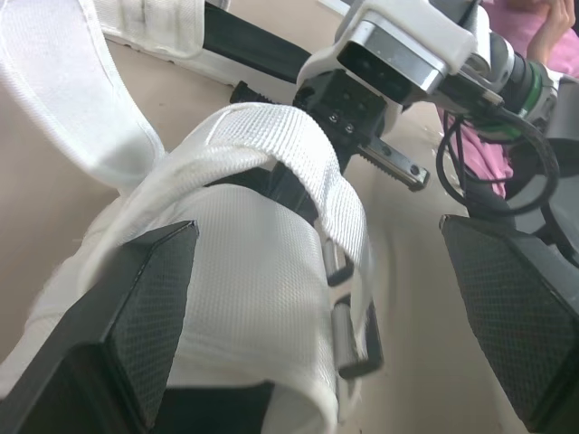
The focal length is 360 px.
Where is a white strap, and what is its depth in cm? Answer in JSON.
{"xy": [59, 72], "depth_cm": 11.3}
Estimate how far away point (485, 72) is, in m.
0.26
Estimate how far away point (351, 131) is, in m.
0.18
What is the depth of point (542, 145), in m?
0.17
